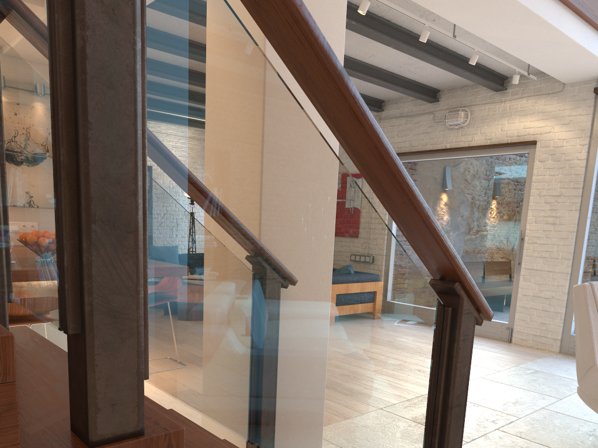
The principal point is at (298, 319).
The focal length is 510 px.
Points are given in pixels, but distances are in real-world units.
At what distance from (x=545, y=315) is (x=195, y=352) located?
18.5 feet

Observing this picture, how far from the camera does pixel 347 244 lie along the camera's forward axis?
112 centimetres

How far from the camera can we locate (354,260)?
1145mm

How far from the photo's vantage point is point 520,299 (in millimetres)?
5920

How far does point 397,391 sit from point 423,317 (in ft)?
0.69

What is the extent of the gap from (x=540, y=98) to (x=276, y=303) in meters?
5.79

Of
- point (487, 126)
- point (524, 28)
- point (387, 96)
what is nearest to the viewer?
point (524, 28)

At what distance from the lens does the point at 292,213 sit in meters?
1.00

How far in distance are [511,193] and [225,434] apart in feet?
16.3

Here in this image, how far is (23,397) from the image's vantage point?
3.18 feet

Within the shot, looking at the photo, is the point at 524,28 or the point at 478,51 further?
the point at 478,51

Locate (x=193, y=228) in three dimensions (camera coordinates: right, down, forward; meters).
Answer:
(-0.18, -0.15, 0.86)

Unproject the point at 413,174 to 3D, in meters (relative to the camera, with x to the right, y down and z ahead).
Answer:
(1.57, -1.99, 6.99)

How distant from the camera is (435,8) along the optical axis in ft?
12.1

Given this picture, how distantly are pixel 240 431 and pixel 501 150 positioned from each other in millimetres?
5976

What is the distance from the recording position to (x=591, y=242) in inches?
212

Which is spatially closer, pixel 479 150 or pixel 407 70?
pixel 407 70

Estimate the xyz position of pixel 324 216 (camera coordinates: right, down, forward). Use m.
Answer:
(0.05, -0.21, 1.06)

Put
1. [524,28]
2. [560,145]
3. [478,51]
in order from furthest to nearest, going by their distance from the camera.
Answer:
[560,145] → [478,51] → [524,28]

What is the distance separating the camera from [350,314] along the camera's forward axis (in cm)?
117

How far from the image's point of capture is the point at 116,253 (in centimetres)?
75

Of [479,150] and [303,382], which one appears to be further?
[479,150]

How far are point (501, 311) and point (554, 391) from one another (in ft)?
6.86
